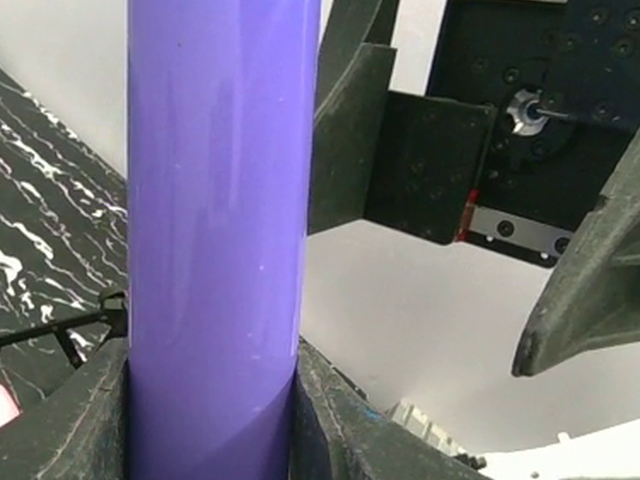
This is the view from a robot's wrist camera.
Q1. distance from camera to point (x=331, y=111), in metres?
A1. 0.222 metres.

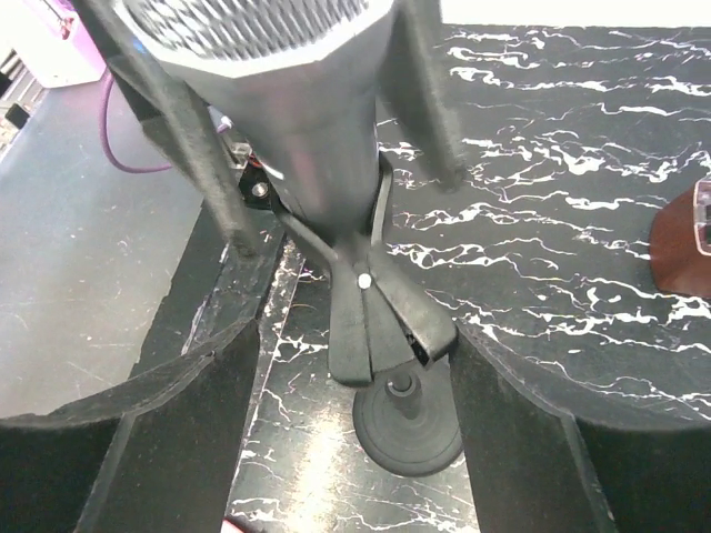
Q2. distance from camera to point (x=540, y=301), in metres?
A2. 0.435 metres.

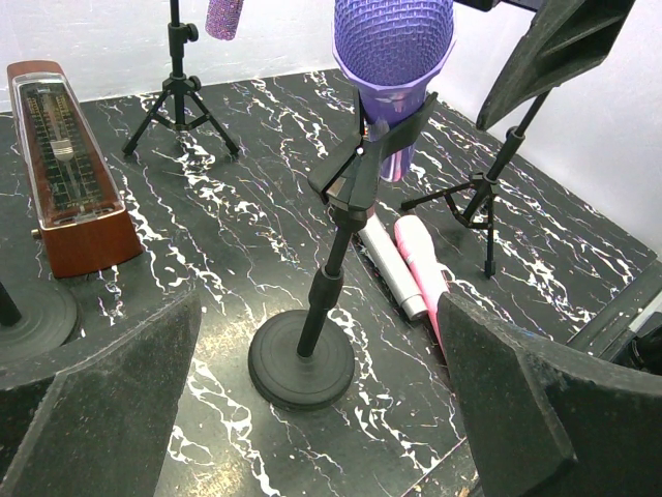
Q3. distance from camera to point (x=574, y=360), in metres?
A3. 0.083 metres.

